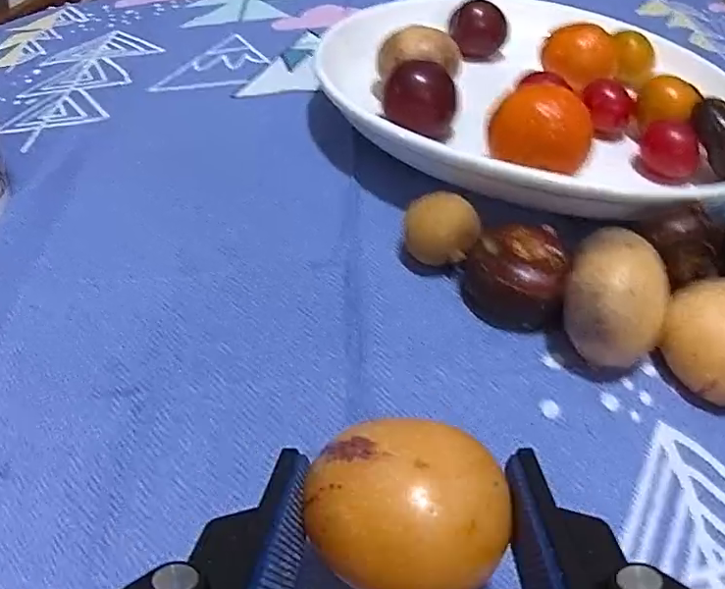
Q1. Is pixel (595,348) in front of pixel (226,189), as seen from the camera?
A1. Yes.

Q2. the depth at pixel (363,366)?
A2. 19.3 cm.

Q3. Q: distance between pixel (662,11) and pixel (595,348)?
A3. 50.3 cm.

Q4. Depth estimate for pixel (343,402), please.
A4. 18.3 cm.

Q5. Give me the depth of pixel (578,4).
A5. 49.5 cm.

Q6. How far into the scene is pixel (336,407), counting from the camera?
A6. 18.1 cm.

